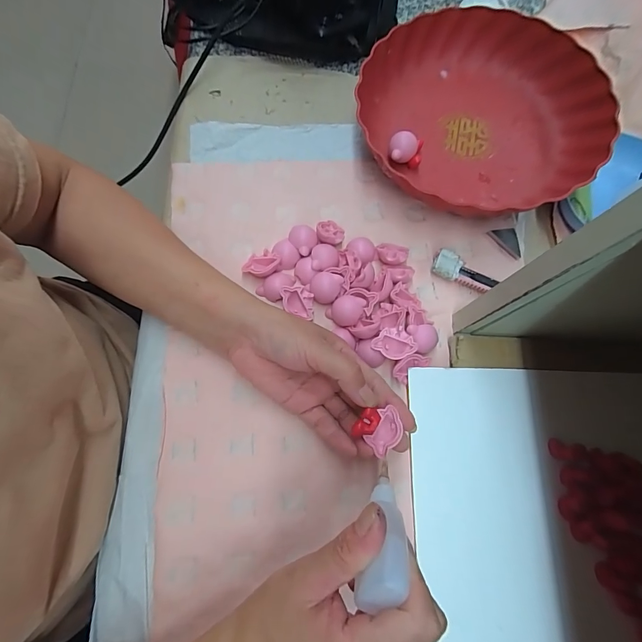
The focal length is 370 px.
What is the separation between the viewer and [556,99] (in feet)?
1.376

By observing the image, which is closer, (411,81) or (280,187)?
(280,187)

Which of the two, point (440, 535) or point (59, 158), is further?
point (440, 535)

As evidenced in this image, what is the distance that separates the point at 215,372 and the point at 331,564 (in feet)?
0.593

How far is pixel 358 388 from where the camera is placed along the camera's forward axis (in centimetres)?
26.5

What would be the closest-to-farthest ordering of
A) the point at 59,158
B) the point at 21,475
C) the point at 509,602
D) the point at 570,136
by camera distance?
the point at 21,475
the point at 59,158
the point at 509,602
the point at 570,136

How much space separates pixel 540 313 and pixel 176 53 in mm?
480

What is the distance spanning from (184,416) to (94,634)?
6.43 inches

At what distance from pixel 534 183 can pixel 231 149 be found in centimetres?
31.7

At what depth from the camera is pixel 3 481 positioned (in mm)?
203

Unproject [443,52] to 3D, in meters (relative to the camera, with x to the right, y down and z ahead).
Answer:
(0.141, -0.308, 0.433)

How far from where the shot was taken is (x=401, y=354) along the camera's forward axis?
0.325 meters

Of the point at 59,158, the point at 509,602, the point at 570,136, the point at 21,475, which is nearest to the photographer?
the point at 21,475

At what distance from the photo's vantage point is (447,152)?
40.7 centimetres

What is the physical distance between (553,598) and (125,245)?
19.22 inches

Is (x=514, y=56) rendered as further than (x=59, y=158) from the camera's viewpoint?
Yes

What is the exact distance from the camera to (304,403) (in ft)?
0.978

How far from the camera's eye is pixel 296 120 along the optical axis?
41.2 cm

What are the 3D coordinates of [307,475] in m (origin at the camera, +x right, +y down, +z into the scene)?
(-0.011, 0.129, 0.307)

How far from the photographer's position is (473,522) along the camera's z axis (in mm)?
380

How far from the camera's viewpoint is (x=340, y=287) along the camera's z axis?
0.342 metres

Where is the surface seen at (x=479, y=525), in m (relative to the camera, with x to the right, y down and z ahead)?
(0.161, 0.207, 0.378)

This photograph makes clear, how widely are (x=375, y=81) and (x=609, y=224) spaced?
312mm
